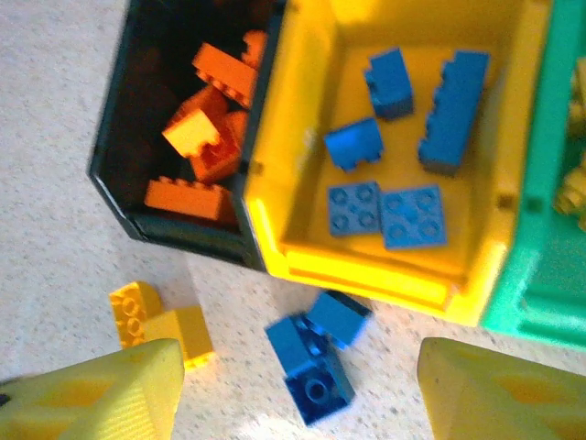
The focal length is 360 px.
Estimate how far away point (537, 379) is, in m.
0.069
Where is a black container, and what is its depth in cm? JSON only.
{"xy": [153, 80], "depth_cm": 25.3}
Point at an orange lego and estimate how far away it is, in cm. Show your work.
Location: (226, 72)
Edges: (218, 88), (236, 59)
Size in the image = sqrt((236 - 218)**2 + (88 - 59)**2) = 34 px
Real size ~ 2.4 cm
Distance from the camera = focal length * real size / size in the image = 360 * 2.4 / 34 = 25.4 cm
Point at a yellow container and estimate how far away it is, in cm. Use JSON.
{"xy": [318, 91], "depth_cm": 21.7}
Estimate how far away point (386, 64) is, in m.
0.212
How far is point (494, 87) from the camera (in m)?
0.176
